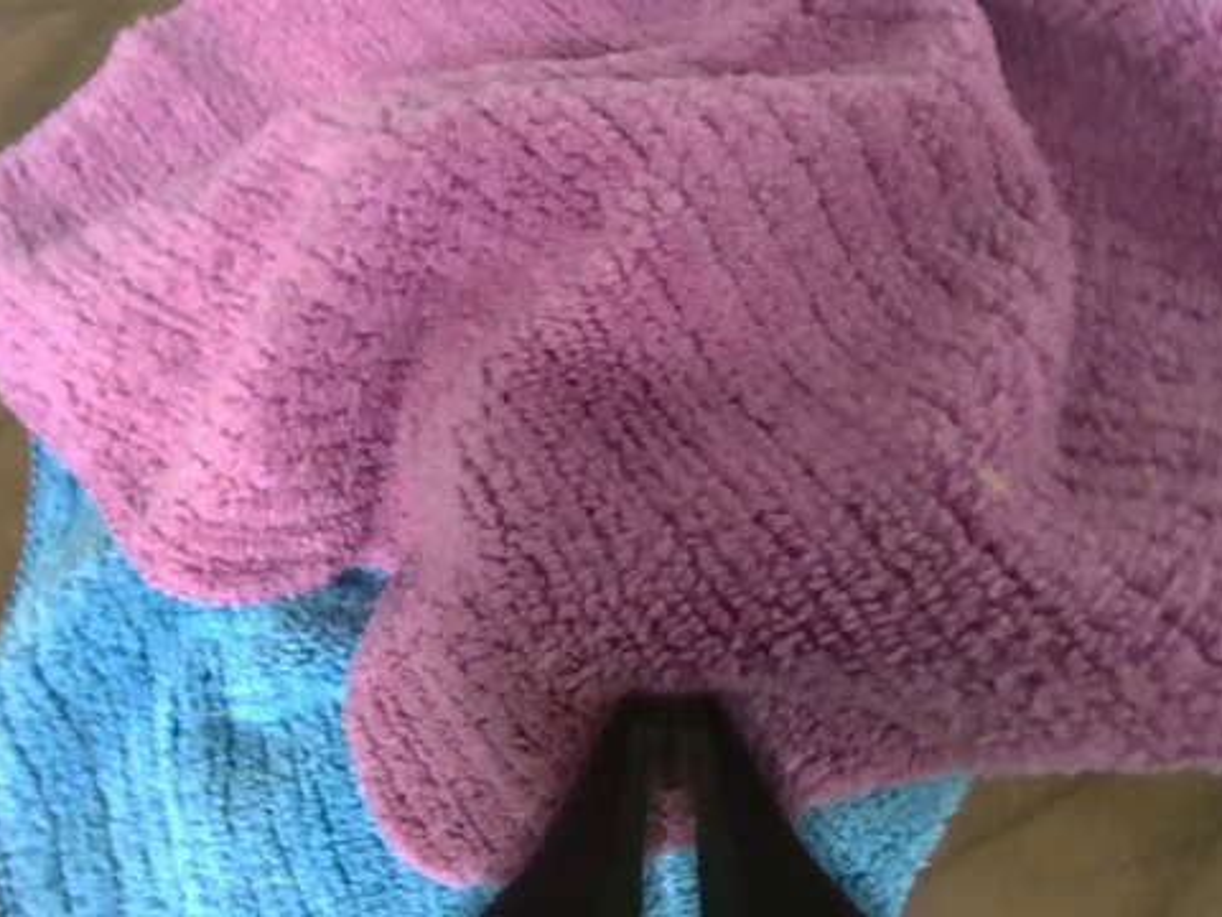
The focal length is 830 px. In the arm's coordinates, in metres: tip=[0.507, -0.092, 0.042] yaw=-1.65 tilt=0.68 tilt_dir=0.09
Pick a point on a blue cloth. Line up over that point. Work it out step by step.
Blue cloth: at (166, 785)
Spot straight below the gripper: (691, 731)
Error right in the image ≈ -0.095 m
Error up in the image ≈ -0.013 m
Image right, in the arm's axes = (cos(yaw), sin(yaw)) = (cos(-1.65), sin(-1.65)) = (-0.079, -0.997)
Image up, in the arm's axes = (-sin(yaw), cos(yaw)) = (0.997, -0.079)
Move = error right × image right + error up × image up = -0.095 × (-0.079, -0.997) + (-0.013) × (0.997, -0.079) = (-0.005, 0.096) m
Target = tip + move = (0.507, -0.092) + (-0.005, 0.096) = (0.502, 0.004) m
Length of the move = √((-0.005)² + 0.096²) = 0.096 m
Lined up already (within 0.02 m)? 0.096 ≥ 0.02, so no
